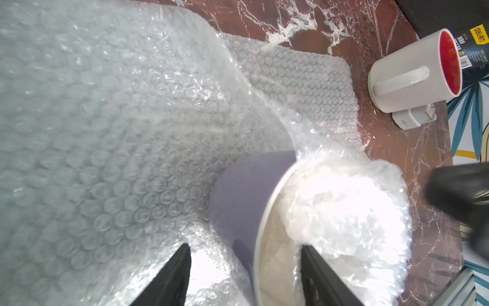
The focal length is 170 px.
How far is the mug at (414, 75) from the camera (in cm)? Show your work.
Real size ~ 8.0 cm
Endpoints: (406, 46), (422, 105)
Size in the image = sqrt((422 - 406)**2 + (105 - 46)**2) = 61 px
Distance = focal length * real size / size in the image = 170 * 8.0 / 61 = 22.3 cm
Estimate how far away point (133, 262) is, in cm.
11.8
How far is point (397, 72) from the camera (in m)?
0.235
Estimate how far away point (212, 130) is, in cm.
15.0
